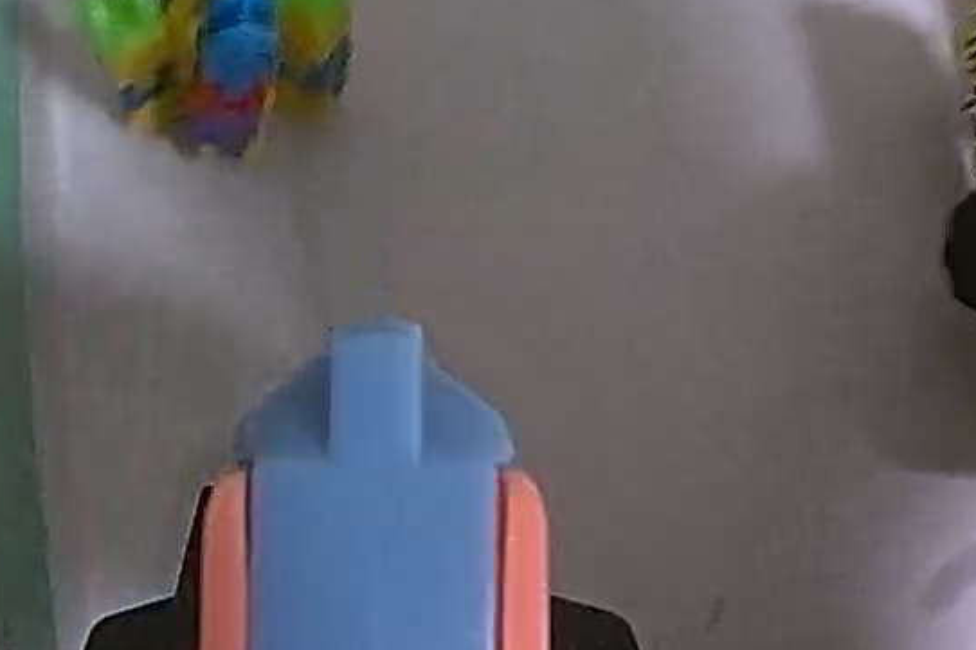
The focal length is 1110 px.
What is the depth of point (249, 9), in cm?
13.2
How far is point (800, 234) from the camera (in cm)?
17.0
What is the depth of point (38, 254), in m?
0.160
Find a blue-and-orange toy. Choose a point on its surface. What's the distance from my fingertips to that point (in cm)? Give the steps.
Where the fingertips would meet: pixel (343, 523), depth ≈ 13.1 cm
Blue-and-orange toy: pixel (373, 546), depth ≈ 7.3 cm
Forward = object depth - fingertip depth = 7.3 - 13.1 = -5.8 cm
Right of the fingertips ≈ 0.2 cm
Down from the fingertips ≈ -1.4 cm
Straight-line distance = √(forward² + right² + down²) = √((-5.8)² + 0.2² + (-1.4)²) = 6.0 cm
